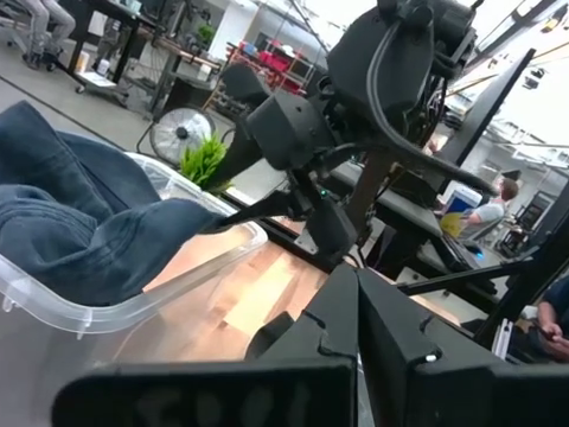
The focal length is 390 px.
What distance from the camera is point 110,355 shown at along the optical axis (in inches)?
11.17

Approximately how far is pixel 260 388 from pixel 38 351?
26.5 cm

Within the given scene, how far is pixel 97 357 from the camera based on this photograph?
261mm

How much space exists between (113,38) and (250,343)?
4690mm

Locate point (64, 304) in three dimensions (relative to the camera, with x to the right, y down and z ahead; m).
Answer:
(-0.115, 0.048, 0.214)

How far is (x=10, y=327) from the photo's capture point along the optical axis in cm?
25.0

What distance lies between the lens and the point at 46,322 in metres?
0.215

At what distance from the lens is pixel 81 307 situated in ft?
0.706

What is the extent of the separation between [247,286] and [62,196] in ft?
0.915

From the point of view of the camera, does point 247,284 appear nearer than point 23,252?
No

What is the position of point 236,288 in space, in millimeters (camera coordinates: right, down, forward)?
(-63, 101, 524)

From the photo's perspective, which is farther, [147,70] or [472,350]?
[147,70]

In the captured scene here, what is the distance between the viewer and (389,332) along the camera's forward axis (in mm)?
70

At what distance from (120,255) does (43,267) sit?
3.9cm

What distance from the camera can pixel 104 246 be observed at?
248 mm

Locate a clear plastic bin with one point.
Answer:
(120,310)

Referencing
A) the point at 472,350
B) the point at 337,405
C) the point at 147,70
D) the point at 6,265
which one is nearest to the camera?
the point at 337,405

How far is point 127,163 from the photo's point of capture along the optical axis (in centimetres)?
40.6
